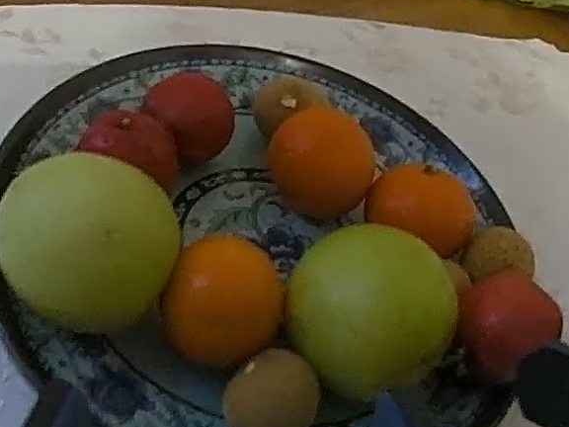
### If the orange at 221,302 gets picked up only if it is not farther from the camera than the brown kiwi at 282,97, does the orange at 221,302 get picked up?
Yes

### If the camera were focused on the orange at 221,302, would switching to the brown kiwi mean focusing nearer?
No

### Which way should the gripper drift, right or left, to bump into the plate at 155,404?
Left

